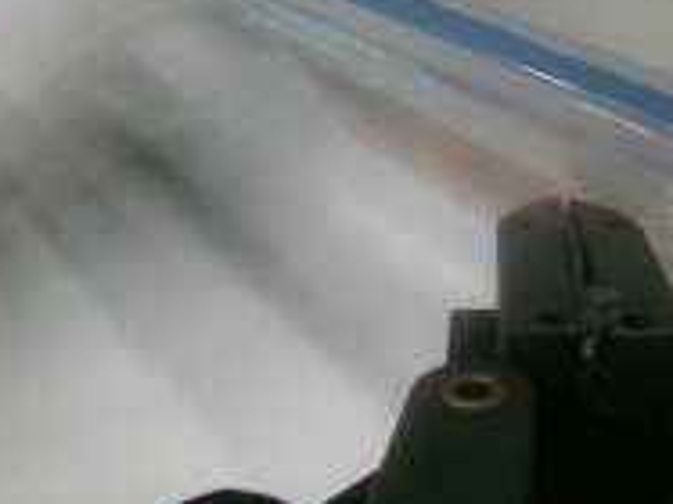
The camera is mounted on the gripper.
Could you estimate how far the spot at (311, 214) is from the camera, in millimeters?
Roughly 217 mm from the viewpoint.
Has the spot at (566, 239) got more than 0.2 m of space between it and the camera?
no
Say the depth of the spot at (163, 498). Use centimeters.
Roughly 18.6 cm from the viewpoint.
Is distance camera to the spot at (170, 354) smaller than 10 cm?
no
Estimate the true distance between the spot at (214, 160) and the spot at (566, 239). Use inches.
Roughly 6.6 in.
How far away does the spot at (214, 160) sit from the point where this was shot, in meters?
0.248 m or so.
